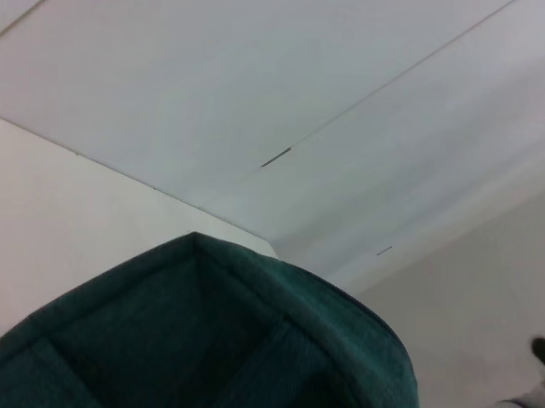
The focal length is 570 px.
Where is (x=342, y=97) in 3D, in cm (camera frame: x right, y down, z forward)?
(7.9, -12.1, 64.7)

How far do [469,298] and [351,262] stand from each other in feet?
1.453

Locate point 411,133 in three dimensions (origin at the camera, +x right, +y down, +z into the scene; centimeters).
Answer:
(19.7, -10.1, 81.8)

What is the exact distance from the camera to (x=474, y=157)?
1.030m

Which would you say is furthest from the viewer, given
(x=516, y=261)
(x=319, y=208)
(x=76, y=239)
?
(x=516, y=261)

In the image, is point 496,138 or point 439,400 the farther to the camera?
point 439,400

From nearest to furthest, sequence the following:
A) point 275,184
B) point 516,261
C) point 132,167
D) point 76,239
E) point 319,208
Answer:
point 76,239 → point 132,167 → point 275,184 → point 319,208 → point 516,261

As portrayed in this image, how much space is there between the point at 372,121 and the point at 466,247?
95.8 cm

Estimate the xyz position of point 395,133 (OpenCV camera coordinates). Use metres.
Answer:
(0.170, -0.098, 0.796)

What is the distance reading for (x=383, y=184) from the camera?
95.2 cm

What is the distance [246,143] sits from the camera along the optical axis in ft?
2.115

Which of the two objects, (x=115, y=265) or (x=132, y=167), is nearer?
(x=115, y=265)

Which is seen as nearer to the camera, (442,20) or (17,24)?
(17,24)

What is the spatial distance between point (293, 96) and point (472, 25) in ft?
0.709

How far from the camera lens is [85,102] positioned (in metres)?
0.473

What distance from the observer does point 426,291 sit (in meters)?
1.583

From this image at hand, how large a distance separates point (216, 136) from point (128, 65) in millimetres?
161

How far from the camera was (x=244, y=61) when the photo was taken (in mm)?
517

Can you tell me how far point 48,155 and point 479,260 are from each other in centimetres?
132.4

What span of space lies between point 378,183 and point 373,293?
2.462ft

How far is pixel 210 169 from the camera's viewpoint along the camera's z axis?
2.159 feet

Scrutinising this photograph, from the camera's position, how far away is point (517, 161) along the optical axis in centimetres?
117.4

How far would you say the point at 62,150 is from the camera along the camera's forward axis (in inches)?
20.00
